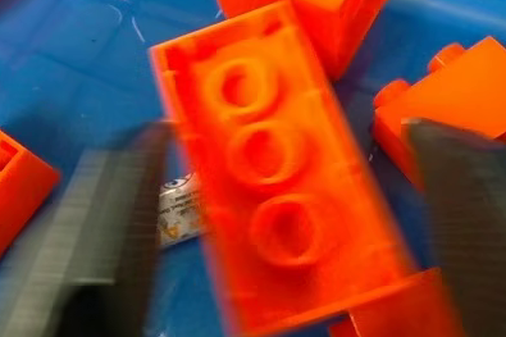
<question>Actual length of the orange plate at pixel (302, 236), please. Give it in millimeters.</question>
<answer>59 millimeters</answer>
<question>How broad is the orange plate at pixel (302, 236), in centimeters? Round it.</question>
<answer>3 centimeters</answer>
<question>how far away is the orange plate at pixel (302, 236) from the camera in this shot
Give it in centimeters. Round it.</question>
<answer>9 centimeters</answer>
